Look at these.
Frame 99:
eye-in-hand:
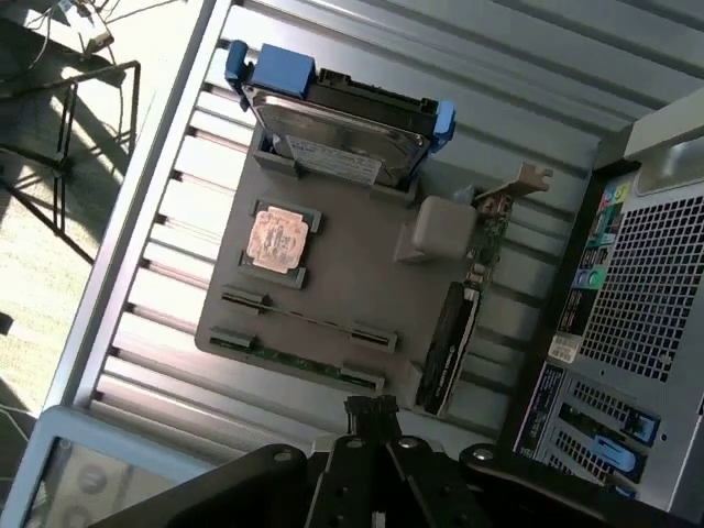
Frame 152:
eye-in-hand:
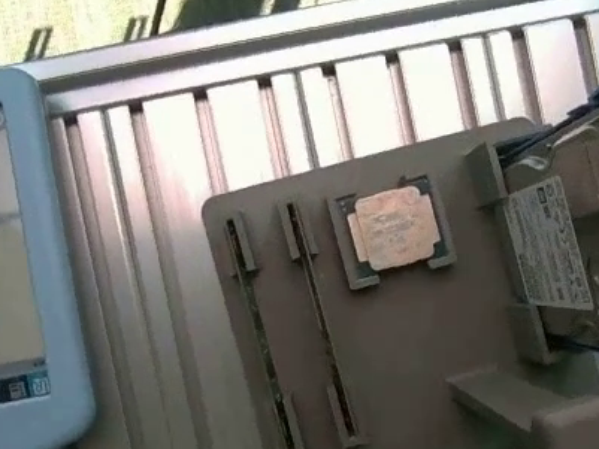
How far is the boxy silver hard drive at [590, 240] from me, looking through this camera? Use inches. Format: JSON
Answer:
{"result_in": 9.6}
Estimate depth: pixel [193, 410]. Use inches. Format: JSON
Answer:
{"result_in": 13.6}
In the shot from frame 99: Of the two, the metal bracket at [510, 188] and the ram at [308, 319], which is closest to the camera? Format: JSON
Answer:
{"result": "metal bracket"}
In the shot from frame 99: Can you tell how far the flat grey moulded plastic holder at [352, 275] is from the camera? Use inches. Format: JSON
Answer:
{"result_in": 14.2}
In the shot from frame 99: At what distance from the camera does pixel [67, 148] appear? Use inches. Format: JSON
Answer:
{"result_in": 45.4}
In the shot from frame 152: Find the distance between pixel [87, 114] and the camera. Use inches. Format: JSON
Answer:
{"result_in": 14.4}
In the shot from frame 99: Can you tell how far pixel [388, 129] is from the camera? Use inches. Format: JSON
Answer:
{"result_in": 8.6}
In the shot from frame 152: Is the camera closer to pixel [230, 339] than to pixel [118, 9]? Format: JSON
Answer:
{"result": true}
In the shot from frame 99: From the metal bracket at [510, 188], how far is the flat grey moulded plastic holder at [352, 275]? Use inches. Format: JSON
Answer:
{"result_in": 5.7}
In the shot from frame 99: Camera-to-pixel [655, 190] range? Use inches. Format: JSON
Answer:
{"result_in": 11.5}
